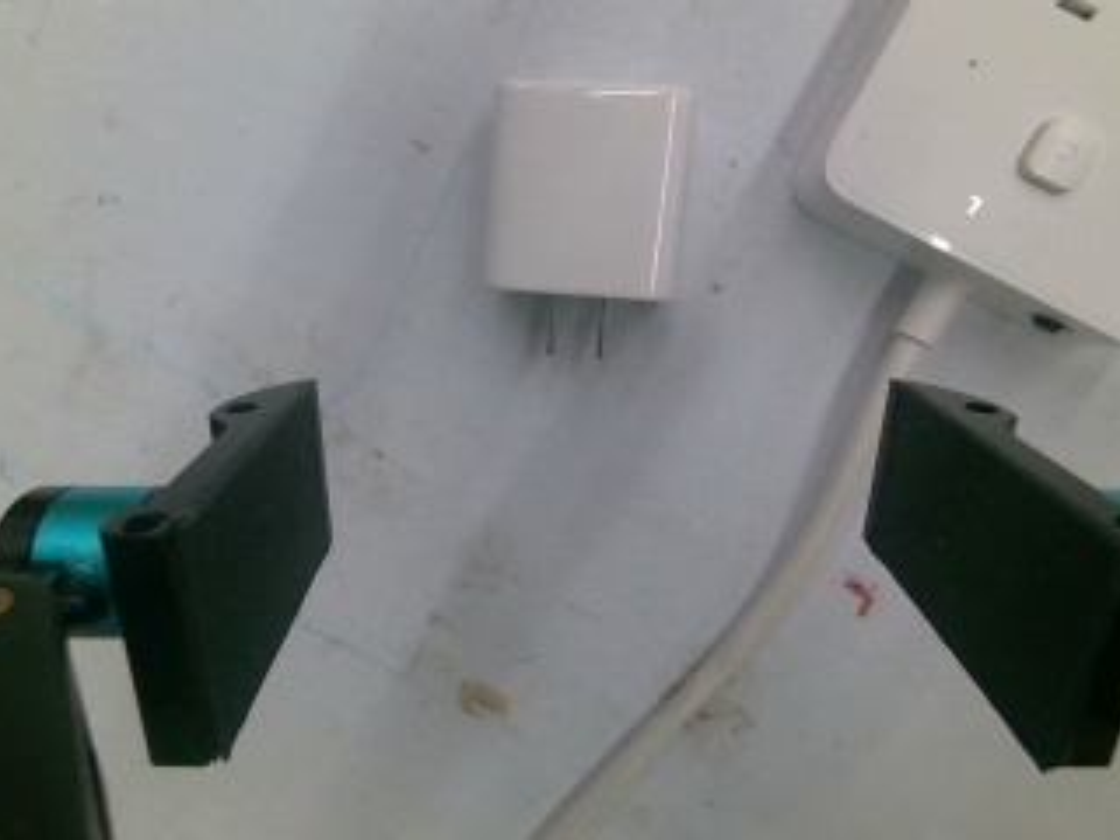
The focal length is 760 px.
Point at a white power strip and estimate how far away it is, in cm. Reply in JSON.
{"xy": [1093, 166], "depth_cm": 15.5}
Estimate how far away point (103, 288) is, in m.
0.22
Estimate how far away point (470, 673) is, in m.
0.22
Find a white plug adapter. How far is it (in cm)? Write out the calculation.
Position in the image: (589, 190)
Edges: (582, 294), (595, 88)
Size in pixels = √((595 - 582)² + (294 - 88)²) = 206 px
Real size ≈ 4.5 cm
Depth = focal length · real size / size in pixels = 760 · 4.5 / 206 = 16.6 cm
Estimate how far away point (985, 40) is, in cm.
15.5
